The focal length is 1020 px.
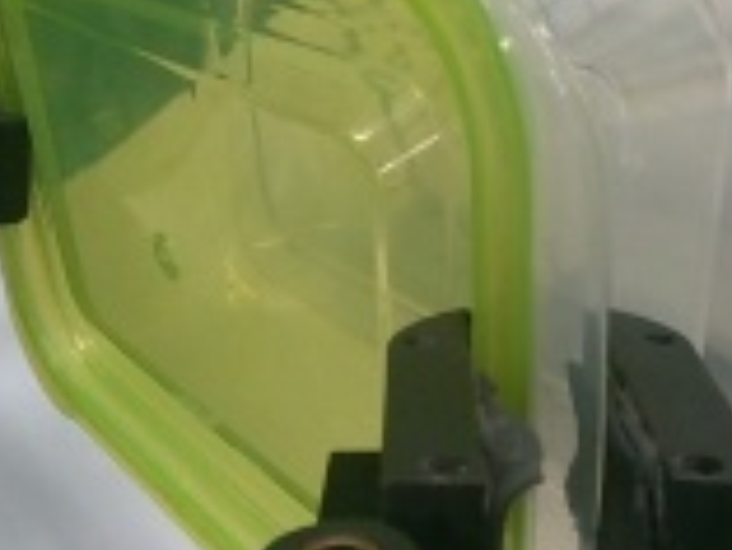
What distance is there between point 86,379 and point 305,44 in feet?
0.380

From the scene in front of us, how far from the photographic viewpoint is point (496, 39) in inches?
3.31

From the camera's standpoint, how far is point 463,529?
0.242 feet

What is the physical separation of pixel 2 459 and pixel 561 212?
0.391 meters

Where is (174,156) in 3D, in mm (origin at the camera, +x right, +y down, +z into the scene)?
(-34, -21, 187)

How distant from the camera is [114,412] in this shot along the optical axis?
0.222 meters

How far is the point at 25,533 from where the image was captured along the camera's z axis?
39.4cm

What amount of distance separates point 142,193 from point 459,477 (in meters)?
0.137

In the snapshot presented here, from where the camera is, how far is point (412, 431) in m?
0.081

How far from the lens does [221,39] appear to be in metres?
0.164

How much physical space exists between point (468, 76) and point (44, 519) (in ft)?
1.161

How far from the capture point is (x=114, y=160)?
0.202 meters

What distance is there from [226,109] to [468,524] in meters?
0.111

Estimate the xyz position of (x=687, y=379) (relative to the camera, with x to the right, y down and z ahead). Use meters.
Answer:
(0.029, 0.009, 0.088)

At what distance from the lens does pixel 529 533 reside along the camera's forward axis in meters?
0.092

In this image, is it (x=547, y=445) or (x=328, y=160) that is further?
(x=328, y=160)

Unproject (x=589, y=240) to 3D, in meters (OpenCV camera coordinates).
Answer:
(0.019, -0.003, 0.087)

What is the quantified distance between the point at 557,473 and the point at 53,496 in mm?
347

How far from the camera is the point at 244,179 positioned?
6.81 inches
